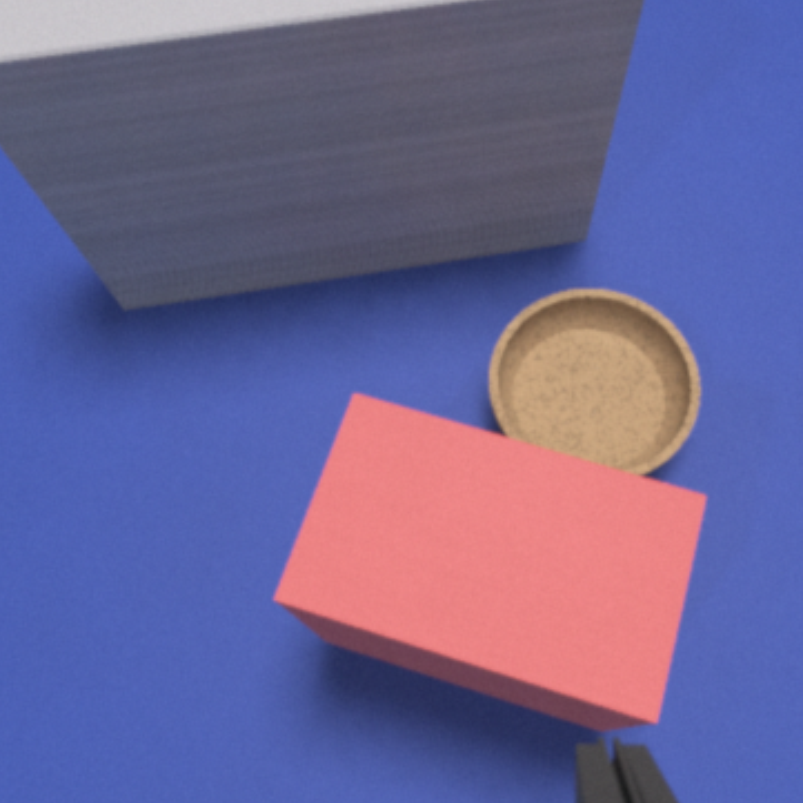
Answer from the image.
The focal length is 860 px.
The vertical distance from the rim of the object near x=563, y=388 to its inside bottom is 0.5 in.
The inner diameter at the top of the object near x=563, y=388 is 2.4 in.
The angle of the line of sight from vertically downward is 23 degrees.
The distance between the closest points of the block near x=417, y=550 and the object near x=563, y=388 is 0.6 in.
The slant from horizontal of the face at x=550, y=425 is 0 degrees.
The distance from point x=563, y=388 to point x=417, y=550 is 4.3 in.
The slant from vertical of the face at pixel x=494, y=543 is 90 degrees.
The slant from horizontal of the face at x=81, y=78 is 90 degrees.
